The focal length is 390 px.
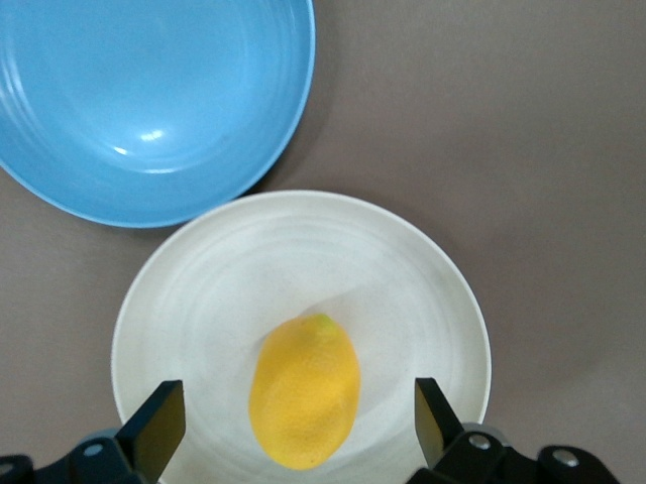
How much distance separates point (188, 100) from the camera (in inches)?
8.96

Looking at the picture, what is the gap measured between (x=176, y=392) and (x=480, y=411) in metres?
0.170

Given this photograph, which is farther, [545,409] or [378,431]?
[545,409]

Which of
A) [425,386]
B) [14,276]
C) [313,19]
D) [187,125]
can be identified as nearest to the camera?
[425,386]

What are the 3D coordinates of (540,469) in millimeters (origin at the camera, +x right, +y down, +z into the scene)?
(53, 56, 95)

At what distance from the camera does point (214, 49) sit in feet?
0.732

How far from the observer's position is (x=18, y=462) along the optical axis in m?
0.099

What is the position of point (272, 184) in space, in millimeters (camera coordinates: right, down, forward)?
(-32, -36, 237)

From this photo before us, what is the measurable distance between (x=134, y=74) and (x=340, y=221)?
147 mm

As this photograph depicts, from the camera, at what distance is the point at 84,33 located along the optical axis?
221 mm

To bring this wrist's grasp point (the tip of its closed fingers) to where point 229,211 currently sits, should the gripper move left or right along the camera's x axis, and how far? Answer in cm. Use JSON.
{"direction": "left", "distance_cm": 4.0}

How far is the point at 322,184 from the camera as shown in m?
0.237

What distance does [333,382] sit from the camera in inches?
7.86

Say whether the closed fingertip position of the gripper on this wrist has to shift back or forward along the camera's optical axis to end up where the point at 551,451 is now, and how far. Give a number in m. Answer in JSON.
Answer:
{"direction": "back", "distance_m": 0.066}

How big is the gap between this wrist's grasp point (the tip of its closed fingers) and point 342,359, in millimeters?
49

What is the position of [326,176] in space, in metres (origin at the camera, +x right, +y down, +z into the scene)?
(0.001, -0.040, 0.237)

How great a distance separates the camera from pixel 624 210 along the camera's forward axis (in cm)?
24.3

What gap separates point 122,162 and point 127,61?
59 mm

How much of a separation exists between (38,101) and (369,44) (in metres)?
0.193

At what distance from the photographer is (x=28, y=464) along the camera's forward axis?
0.326ft

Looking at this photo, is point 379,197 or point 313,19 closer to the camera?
point 313,19

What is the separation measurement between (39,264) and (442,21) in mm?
292

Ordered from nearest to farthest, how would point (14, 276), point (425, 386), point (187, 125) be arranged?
1. point (425, 386)
2. point (187, 125)
3. point (14, 276)

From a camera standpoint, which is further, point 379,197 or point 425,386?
point 379,197

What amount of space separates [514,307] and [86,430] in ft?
1.001

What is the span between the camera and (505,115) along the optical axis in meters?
0.235

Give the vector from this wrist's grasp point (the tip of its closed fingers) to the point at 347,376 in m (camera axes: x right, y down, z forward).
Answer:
(0.023, 0.011, 0.044)
